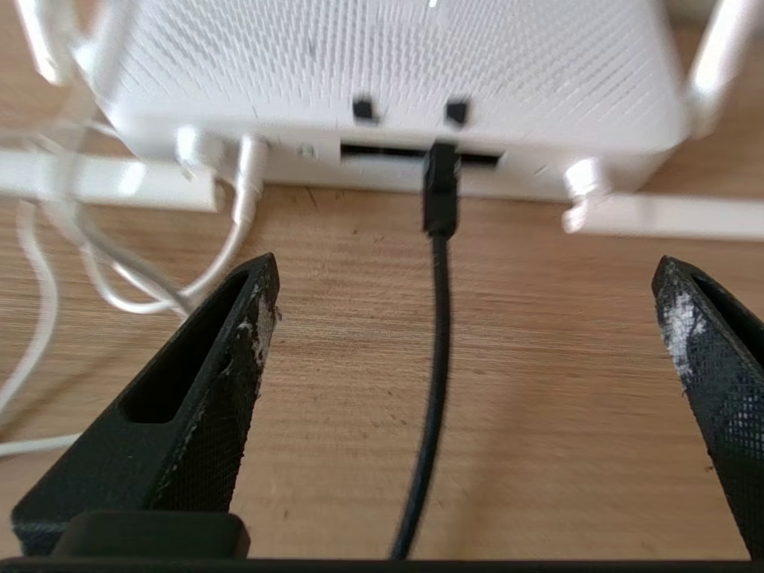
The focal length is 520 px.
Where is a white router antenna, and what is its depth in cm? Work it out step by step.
Position in the image: (711, 96)
Endpoints: (697, 57), (738, 72)
Apparent size = √((738 − 697)² + (72 − 57)²) = 44 px
Real size ≈ 1.6 cm
Distance = focal length × real size ÷ apparent size = 520 × 1.6 ÷ 44 = 18.9 cm
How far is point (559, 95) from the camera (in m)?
0.186
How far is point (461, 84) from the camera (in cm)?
18.1
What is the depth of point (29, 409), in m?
0.159
